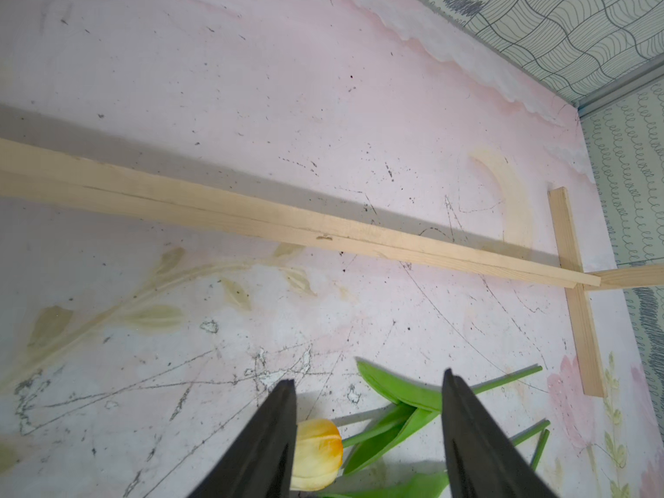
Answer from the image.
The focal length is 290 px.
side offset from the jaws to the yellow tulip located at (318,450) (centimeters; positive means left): 3.0
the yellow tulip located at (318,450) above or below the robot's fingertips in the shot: below
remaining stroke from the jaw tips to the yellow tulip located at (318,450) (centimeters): 3.5
